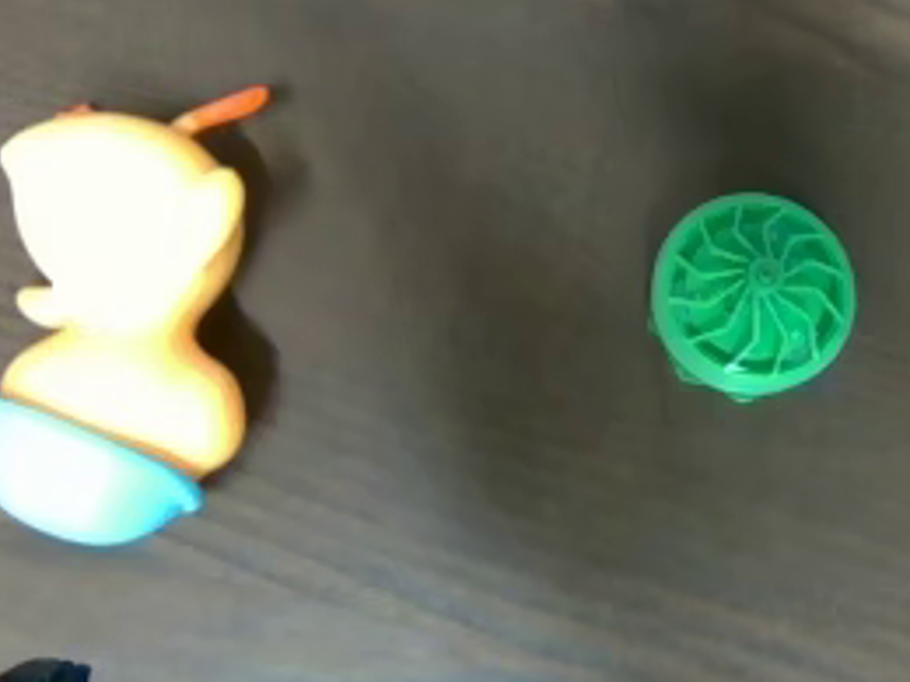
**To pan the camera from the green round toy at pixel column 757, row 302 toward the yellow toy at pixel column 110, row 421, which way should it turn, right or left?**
left

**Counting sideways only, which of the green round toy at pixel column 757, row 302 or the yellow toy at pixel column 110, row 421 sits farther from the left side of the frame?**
the green round toy

